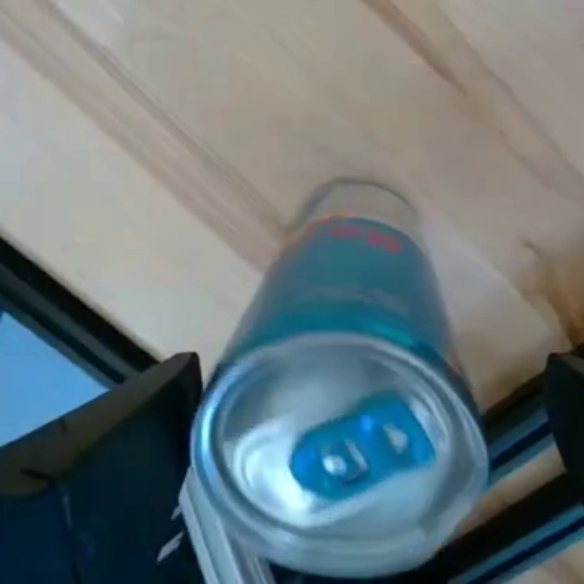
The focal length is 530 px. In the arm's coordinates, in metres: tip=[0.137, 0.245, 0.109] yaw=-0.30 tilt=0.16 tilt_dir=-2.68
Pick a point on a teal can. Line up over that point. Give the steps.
Teal can: at (347, 398)
Going straight down, the gripper lands at: (378, 381)
Gap right in the picture ≈ -0.005 m
Gap up in the picture ≈ 0.012 m (as if seen from straight overhead; perspective puts the point's pixel below the landing spot)
Picture right, in the arm's axes = (cos(yaw), sin(yaw)) = (cos(-0.30), sin(-0.30)) = (0.955, -0.296)
Picture up, in the arm's axes = (-sin(yaw), cos(yaw)) = (0.296, 0.955)
Move = gap right · picture right + gap up · picture up = -0.005 · (0.955, -0.296) + 0.012 · (0.296, 0.955) = (-0.001, 0.013) m
New position = tip + move = (0.137, 0.245) + (-0.001, 0.013) = (0.136, 0.258) m
Distance to move = √((-0.001)² + 0.013²) = 0.013 m
Already lined up (within 0.02 m)? 0.013 < 0.02, so yes
